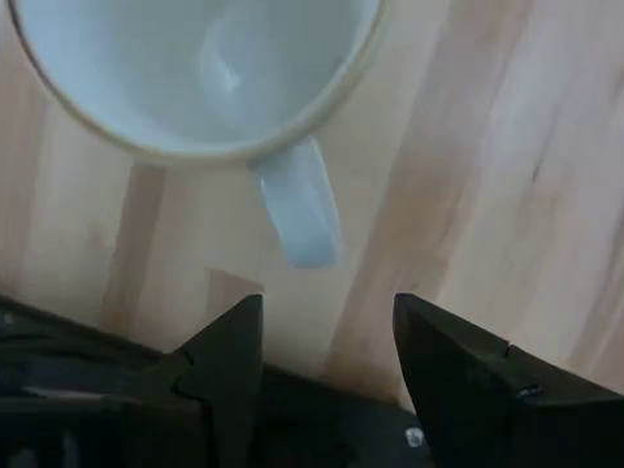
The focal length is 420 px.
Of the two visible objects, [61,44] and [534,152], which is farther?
[534,152]

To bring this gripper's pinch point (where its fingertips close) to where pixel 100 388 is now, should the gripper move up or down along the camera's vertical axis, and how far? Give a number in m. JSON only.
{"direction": "down", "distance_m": 0.061}

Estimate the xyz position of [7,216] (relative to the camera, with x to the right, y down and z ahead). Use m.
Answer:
(-0.176, -0.010, 0.231)

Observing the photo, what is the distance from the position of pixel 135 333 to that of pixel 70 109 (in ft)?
0.547

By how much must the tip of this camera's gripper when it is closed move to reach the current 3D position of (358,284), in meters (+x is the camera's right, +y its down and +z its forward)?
(0.020, 0.007, 0.115)

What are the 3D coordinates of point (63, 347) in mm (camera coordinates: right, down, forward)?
(-131, 60, 214)

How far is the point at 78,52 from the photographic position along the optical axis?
0.363 ft

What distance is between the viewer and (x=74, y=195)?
227mm

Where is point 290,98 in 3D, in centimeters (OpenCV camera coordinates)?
(-1.1, -6.8, 21.2)

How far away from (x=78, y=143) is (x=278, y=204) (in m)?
0.165

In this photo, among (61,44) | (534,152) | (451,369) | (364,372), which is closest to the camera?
(451,369)

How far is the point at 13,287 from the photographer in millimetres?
238

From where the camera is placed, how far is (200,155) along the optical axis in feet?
0.331

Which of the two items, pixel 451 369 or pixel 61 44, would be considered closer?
pixel 451 369

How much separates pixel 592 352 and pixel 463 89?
15.0cm

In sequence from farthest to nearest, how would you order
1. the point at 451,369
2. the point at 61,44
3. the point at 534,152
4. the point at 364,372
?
the point at 364,372 → the point at 534,152 → the point at 61,44 → the point at 451,369

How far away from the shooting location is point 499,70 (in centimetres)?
20.5

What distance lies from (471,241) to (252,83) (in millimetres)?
136

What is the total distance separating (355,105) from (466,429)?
16.8 centimetres

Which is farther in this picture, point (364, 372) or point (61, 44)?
point (364, 372)

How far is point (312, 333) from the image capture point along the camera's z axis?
9.07 inches

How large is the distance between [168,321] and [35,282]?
0.273 feet

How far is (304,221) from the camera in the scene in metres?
0.117

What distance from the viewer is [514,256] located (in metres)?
0.218

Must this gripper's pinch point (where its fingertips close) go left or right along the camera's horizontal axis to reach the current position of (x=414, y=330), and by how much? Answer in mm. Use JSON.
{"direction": "right", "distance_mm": 18}

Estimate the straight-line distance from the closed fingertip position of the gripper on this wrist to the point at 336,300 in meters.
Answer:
0.119

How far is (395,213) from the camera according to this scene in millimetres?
218
